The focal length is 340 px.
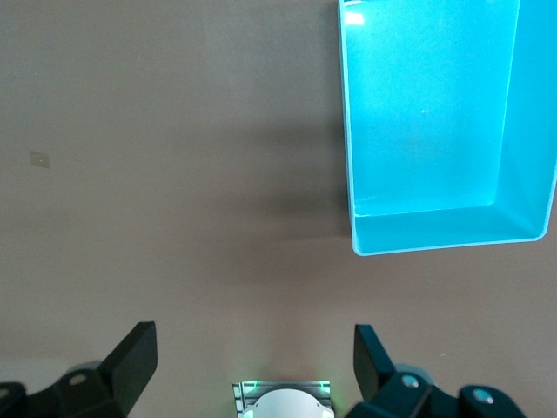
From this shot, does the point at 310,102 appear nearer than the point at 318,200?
Yes

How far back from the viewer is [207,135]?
0.496m

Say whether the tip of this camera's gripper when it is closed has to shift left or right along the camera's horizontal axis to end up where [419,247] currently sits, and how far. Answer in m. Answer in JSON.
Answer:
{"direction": "right", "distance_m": 0.192}

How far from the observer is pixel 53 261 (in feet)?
1.923

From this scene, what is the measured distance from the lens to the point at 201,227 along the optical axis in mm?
551

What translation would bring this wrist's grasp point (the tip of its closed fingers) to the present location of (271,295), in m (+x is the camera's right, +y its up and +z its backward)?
(-0.004, -0.090, -0.429)

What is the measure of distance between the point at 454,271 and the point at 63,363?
76.8cm

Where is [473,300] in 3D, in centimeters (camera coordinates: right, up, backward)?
(33.6, -15.7, -58.0)

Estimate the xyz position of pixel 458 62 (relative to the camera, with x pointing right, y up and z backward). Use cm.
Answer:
(23.6, 19.7, -44.4)

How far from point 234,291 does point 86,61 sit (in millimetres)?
418

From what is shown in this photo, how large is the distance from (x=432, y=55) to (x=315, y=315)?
1.471 feet

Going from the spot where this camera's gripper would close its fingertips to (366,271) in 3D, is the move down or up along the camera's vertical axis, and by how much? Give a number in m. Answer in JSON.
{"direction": "down", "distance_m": 0.043}

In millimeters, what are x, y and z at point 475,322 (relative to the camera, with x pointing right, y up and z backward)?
(348, -201, -596)

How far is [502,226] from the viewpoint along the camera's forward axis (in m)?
0.454

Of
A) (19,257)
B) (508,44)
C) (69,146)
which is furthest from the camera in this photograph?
(19,257)

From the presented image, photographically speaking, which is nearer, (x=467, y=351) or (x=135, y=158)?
(x=135, y=158)

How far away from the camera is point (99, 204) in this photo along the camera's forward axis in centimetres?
54.2

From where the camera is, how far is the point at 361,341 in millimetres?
132

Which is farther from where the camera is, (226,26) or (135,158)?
(135,158)

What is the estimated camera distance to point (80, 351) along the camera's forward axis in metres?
0.658

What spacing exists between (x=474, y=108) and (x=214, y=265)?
1.517ft

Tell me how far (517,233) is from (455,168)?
0.121 metres

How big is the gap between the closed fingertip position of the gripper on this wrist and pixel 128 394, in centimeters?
6.2

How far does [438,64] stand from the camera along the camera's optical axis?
44.6 cm

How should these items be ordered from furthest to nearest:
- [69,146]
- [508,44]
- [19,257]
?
[19,257], [69,146], [508,44]

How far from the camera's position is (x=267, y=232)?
0.548 m

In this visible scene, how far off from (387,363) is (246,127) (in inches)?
16.56
